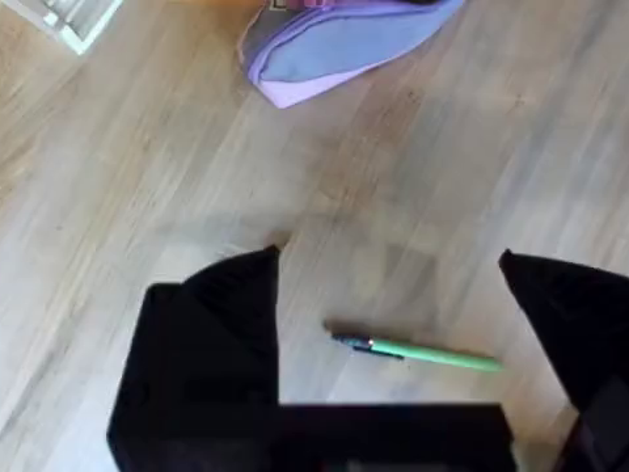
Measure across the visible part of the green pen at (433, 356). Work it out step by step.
True span ≈ 14.3 cm
Opposite edges: (336, 340), (501, 368)
Span in pixels = √((501 − 336)² + (368 − 340)²) = 167 px
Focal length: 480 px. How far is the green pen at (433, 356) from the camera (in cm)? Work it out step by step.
Depth = focal length × true span ÷ span in pixels = 480 × 14.3 ÷ 167 = 41.1 cm
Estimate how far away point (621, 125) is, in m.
0.42
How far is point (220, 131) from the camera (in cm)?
41.7
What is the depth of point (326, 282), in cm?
41.1
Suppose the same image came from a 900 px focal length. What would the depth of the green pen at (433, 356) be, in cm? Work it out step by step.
Depth = focal length × true span ÷ span in pixels = 900 × 14.3 ÷ 167 = 77.1 cm
